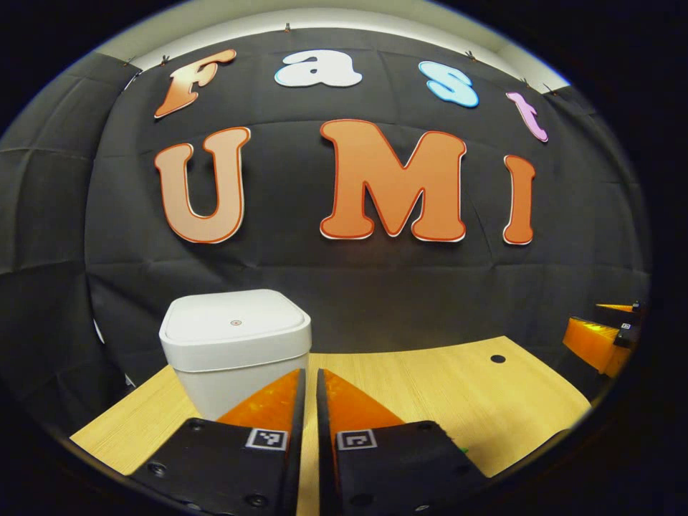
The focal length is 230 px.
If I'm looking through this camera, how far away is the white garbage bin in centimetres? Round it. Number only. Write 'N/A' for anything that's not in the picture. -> 24
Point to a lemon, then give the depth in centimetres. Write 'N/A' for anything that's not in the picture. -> N/A
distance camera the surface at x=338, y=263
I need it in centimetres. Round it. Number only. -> 54
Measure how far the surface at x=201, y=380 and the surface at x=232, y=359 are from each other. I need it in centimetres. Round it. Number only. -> 6
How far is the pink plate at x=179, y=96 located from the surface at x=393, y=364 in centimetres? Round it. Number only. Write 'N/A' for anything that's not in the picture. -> N/A
